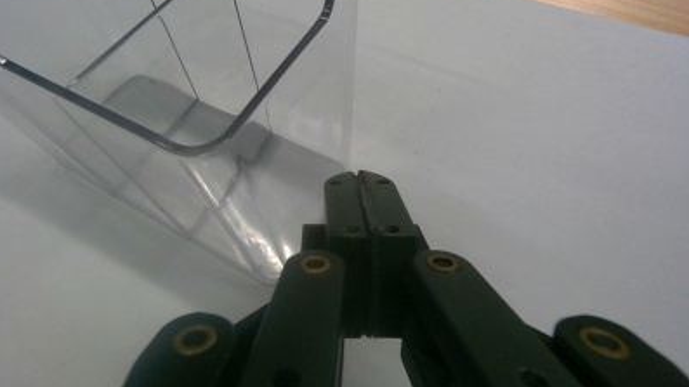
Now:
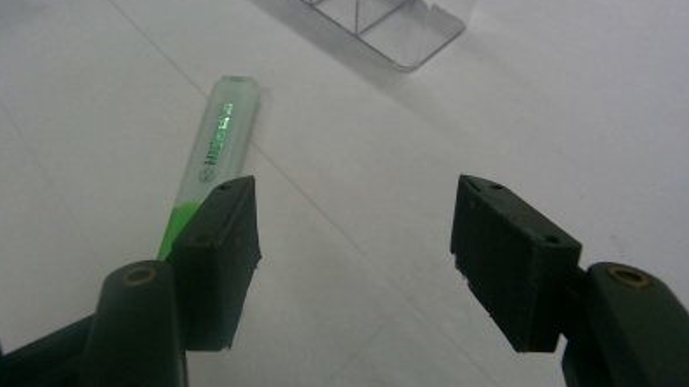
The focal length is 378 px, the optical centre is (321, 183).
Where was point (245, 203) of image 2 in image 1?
on the gripper
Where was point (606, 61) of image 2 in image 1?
[305, 88]
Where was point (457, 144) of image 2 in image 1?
[115, 248]
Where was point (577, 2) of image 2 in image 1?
[278, 25]
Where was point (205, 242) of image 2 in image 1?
on the gripper
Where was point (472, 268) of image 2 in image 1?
on the gripper
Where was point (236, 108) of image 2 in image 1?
out of view
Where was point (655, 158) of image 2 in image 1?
hidden
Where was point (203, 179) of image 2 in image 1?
out of view
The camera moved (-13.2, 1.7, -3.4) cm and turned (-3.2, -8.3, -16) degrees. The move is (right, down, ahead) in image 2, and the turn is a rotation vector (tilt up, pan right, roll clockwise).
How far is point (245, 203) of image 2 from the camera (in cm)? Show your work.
Match in image 1: it moves with the camera, so can't triangulate
Estimated depth ≈ 8.9 cm
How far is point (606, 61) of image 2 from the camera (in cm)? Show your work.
Match in image 1: (305, 88)
Lens distortion: small
Without the rotation = (305, 88) rotated by (3.2, 8.3, 16) degrees = (390, 71)
Parallax in x = 390 − 606 = -216 px
Pixels from centre = 390 − 321 = 69 px
Depth = (focal length × move right − pixels from centre × move ahead) / parallax = (378 × (-13.2) − 69 × (-3.4)) / (-216) = (-4989.6 − (-234.6)) / (-216) = -4755 / (-216) = 22.0 cm
